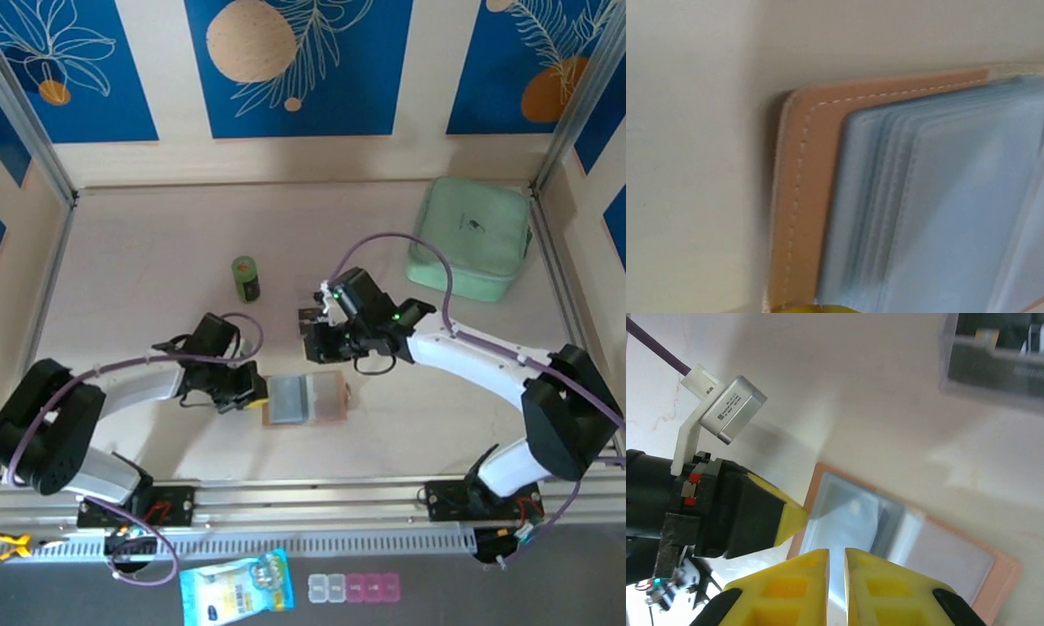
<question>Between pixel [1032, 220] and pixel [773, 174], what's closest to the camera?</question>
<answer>Pixel [773, 174]</answer>
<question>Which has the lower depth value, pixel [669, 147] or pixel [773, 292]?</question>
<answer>Pixel [669, 147]</answer>
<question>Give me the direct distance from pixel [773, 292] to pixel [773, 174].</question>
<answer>2.4 centimetres</answer>
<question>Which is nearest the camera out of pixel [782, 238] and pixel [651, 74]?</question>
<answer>Pixel [651, 74]</answer>
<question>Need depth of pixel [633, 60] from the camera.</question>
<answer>5.7 centimetres</answer>
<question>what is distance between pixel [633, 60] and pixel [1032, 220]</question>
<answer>13.4 centimetres</answer>
